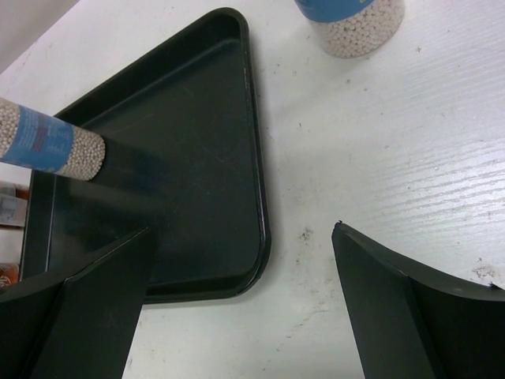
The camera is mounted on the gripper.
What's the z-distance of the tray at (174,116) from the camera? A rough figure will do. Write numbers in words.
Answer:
Thirty centimetres.
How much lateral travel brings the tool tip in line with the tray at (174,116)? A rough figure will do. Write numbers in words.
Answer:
Left: seven centimetres.
